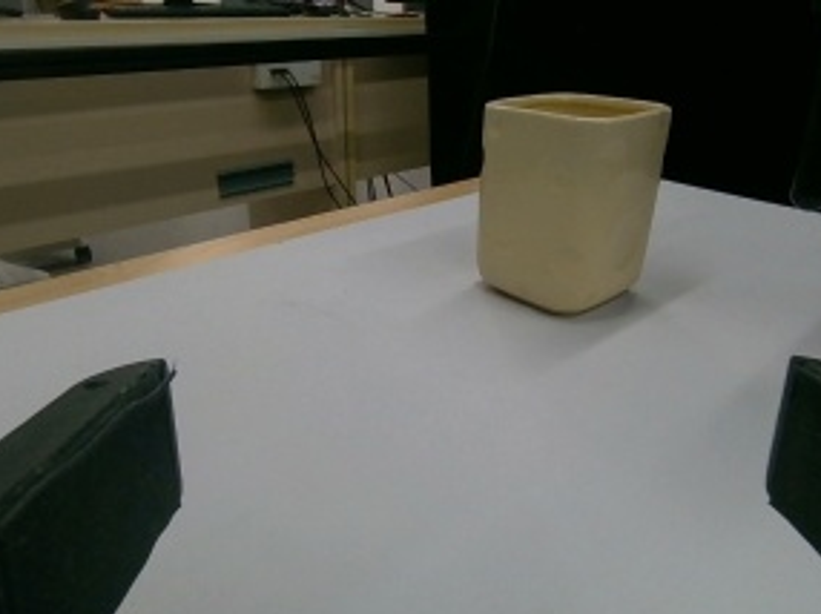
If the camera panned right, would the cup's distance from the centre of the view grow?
no
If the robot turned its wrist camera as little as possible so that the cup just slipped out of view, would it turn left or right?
left
